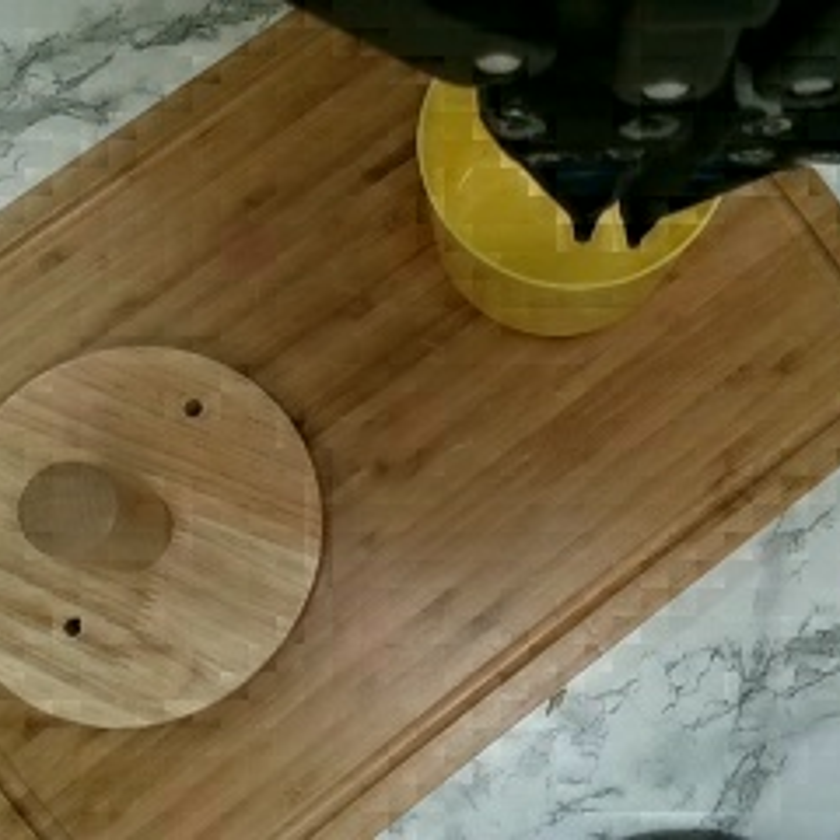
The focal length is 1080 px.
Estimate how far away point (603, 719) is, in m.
0.428
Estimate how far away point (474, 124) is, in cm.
43.9
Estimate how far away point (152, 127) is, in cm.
47.4
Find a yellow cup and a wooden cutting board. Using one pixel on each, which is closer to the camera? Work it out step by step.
Yellow cup: at (554, 288), depth ≈ 38.1 cm
Wooden cutting board: at (554, 474), depth ≈ 43.3 cm
Compare the depths: 38.1 < 43.3
Closer to the camera: yellow cup
